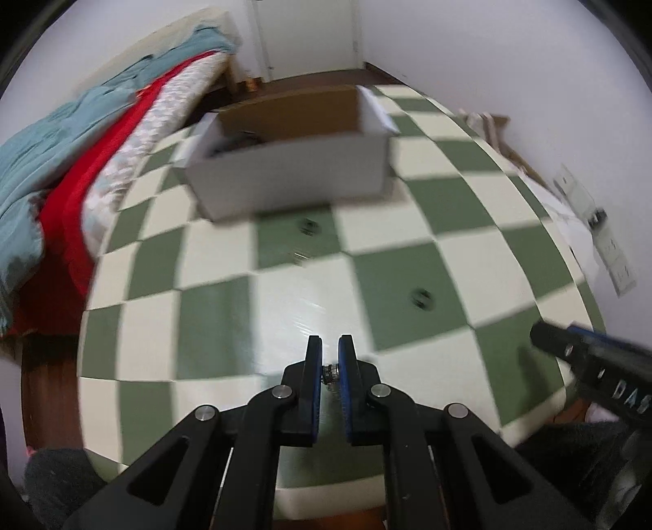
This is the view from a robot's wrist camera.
How far into the scene is pixel x=358, y=82, counting from the camera? -> 1482 mm
How far into the scene is the green-and-cream checkered table at pixel x=408, y=204, counting from the camera? -> 215 mm
How far into the scene is pixel x=421, y=313, counting from the camera? -> 165 mm
How far into the scene is pixel x=307, y=436, counting from the camera? -> 58 mm
How far into the scene is pixel x=241, y=269, counting from the camera? -> 195 mm
How far into the scene is pixel x=250, y=271, counting from the camera? -> 193 mm
If you stretched a string from pixel x=307, y=436 straight to the green-and-cream checkered table at pixel x=408, y=204, how long would it be? -> 207 mm
